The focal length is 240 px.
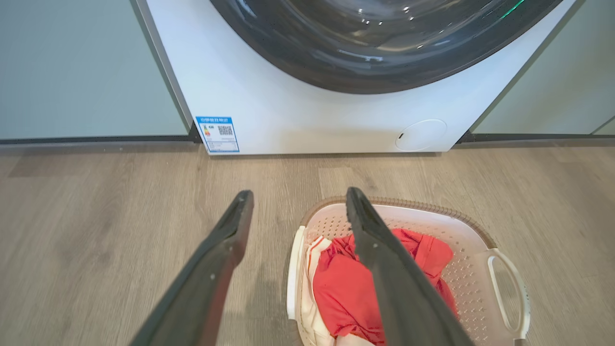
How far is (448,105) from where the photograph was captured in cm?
46.9

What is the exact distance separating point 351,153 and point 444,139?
0.735 ft

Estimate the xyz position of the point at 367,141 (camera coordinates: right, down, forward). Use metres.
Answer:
(0.140, -0.057, 0.547)

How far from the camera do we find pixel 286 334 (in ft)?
1.25

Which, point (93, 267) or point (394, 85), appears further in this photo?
point (93, 267)

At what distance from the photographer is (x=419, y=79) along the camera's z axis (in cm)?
36.1

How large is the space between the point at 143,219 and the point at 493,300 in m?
0.62

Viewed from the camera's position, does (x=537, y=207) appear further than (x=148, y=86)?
Yes

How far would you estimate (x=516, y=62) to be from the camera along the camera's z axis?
399 millimetres

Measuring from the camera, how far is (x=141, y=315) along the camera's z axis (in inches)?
15.16

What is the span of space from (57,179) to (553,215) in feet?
3.94

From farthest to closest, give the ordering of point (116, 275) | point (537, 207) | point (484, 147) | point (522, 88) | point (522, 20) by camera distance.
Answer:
1. point (484, 147)
2. point (537, 207)
3. point (522, 88)
4. point (116, 275)
5. point (522, 20)

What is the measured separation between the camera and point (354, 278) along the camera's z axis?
0.38 meters

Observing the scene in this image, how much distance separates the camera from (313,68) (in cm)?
34.1

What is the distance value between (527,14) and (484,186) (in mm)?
430

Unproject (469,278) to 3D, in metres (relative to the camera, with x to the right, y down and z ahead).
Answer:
(0.252, 0.175, 0.357)

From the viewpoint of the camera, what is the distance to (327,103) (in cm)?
43.9

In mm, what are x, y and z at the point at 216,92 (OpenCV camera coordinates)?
(-155, -126, 403)

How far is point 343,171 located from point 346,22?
341 millimetres

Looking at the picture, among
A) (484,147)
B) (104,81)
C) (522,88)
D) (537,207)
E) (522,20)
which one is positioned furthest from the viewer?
(484,147)

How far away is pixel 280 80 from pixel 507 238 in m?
0.60

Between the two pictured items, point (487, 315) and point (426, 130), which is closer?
point (487, 315)

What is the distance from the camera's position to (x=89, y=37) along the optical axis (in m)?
0.32
